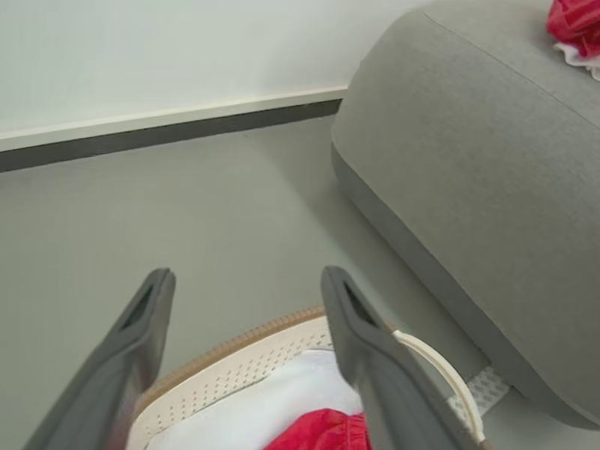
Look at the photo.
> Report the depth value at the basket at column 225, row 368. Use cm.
32.2 centimeters.
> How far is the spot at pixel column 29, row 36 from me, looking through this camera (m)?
0.436 meters.
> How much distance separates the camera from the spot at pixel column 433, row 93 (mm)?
476 millimeters.
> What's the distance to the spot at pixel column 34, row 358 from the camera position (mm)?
378 millimeters.
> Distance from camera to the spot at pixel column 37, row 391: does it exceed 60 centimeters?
No.
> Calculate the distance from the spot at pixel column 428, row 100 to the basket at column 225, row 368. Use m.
0.395 meters.
